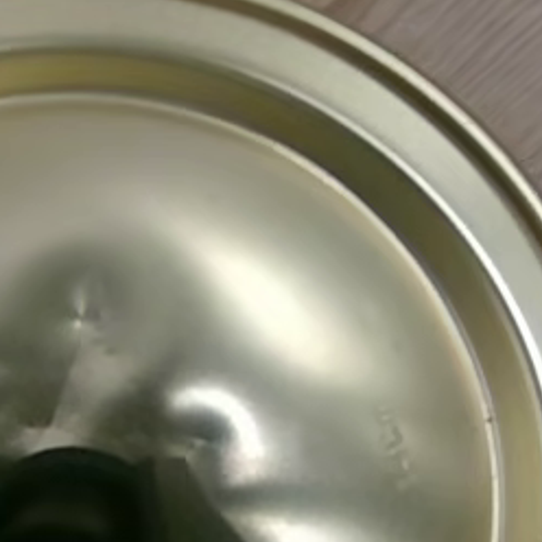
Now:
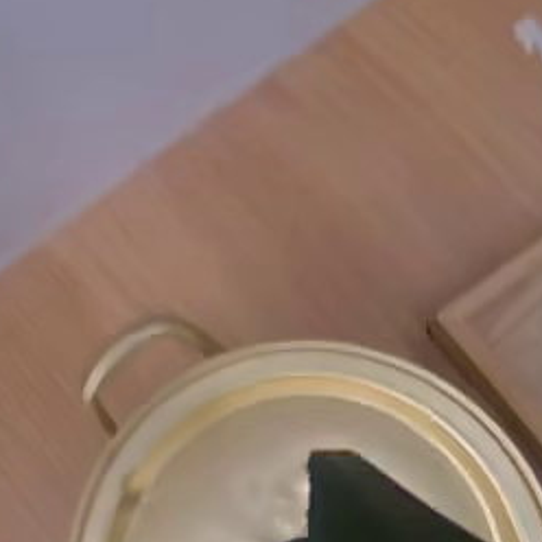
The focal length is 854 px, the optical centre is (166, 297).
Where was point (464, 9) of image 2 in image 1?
out of view
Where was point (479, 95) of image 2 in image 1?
out of view
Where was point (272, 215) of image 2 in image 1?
out of view
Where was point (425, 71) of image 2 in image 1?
out of view
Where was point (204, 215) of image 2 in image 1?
out of view
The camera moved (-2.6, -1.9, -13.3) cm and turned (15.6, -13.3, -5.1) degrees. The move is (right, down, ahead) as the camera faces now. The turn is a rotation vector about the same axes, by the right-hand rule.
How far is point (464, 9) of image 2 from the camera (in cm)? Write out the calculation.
In image 1: out of view, so can't triangulate
Depth by eye ≈ 41.4 cm
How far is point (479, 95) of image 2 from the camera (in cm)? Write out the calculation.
In image 1: out of view, so can't triangulate
Depth by eye ≈ 40.2 cm
